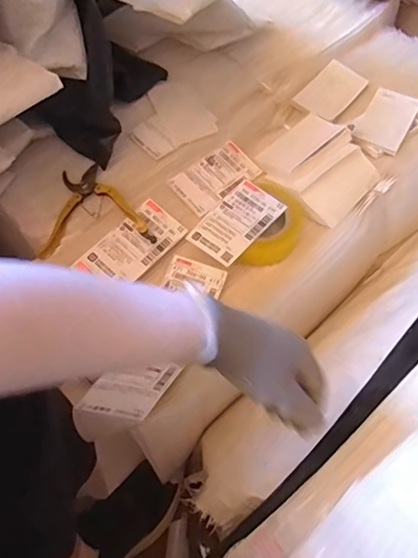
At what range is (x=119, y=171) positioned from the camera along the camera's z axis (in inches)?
27.79

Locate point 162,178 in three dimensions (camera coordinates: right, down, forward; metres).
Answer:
(-0.070, -0.151, 0.708)

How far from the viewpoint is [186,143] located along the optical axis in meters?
0.731

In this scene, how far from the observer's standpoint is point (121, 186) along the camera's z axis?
2.282ft

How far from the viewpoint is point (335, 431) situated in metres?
0.524

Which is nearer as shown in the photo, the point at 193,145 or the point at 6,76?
the point at 6,76

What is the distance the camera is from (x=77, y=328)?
291 mm

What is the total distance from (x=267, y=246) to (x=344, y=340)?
0.544 feet

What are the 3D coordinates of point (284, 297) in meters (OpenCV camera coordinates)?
(0.096, 0.024, 0.607)

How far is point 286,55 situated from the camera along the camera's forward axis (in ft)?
2.691

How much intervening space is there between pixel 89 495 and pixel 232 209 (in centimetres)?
39.1

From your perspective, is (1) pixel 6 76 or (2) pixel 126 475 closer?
(1) pixel 6 76

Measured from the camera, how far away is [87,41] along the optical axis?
0.602 m

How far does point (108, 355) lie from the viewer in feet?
1.023

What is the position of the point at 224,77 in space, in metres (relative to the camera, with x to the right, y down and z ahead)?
(0.026, -0.350, 0.812)

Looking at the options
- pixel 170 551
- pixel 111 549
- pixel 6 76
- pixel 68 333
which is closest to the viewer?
pixel 68 333

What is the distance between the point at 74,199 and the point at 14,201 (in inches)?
3.36

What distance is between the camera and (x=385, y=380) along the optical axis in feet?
1.820

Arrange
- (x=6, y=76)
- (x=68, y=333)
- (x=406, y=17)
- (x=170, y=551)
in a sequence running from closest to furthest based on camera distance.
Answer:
1. (x=68, y=333)
2. (x=6, y=76)
3. (x=170, y=551)
4. (x=406, y=17)

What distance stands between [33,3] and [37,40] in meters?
0.043

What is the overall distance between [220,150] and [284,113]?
0.146 meters

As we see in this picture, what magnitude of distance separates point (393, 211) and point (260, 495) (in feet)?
1.474

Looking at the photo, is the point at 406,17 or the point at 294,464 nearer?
the point at 294,464
